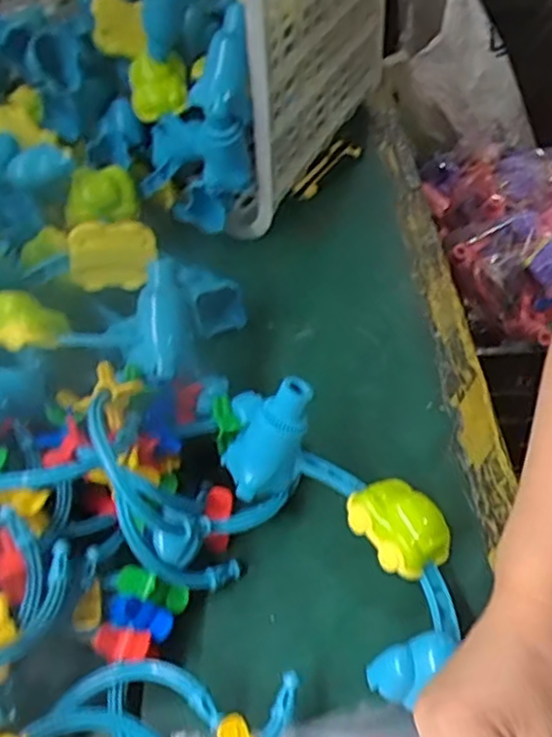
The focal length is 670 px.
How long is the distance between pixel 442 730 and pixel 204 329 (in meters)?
0.503

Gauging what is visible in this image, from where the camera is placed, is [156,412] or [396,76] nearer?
[156,412]

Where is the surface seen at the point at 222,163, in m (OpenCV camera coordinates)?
(-0.057, -0.217, 0.722)

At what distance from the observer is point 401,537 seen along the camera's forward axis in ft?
1.709

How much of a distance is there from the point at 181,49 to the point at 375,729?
73.4 cm

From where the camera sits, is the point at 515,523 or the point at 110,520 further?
the point at 110,520

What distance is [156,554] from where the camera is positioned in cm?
51.0

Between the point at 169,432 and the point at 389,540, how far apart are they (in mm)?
202

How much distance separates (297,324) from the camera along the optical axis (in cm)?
75.1

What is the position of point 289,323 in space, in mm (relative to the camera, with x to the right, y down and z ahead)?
(15, -50, 750)

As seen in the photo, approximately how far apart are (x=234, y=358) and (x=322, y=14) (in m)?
0.444

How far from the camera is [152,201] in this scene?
798mm

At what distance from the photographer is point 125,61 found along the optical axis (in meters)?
0.773

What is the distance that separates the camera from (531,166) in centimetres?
134.4

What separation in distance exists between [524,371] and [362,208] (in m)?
0.462

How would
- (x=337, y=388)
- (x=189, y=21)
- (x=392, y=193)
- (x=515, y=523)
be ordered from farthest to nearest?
(x=392, y=193)
(x=189, y=21)
(x=337, y=388)
(x=515, y=523)

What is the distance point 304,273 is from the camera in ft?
2.619

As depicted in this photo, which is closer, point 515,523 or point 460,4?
point 515,523

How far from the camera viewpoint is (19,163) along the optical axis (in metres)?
0.665

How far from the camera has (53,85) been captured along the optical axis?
0.728 m

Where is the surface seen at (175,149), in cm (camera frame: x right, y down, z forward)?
(-11.3, -24.7, 76.7)

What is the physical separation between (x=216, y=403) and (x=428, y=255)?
356 millimetres

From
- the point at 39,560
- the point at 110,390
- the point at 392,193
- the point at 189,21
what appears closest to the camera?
the point at 39,560
